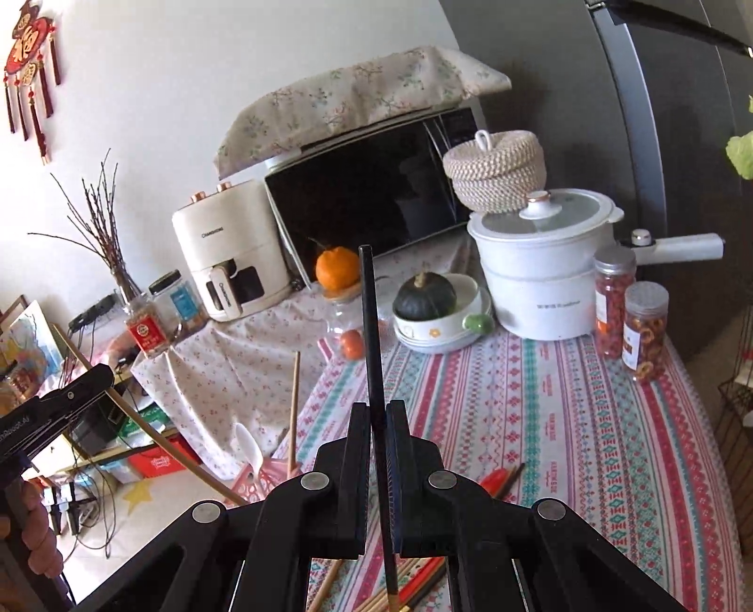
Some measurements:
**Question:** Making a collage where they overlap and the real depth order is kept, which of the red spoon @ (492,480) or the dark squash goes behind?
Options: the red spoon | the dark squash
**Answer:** the dark squash

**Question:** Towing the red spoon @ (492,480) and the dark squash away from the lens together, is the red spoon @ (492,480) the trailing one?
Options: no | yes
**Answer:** yes

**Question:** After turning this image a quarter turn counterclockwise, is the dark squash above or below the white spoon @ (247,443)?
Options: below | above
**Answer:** above

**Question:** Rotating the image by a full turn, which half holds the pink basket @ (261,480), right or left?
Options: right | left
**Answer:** left

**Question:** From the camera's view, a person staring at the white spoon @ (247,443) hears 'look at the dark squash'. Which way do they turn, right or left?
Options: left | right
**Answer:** right

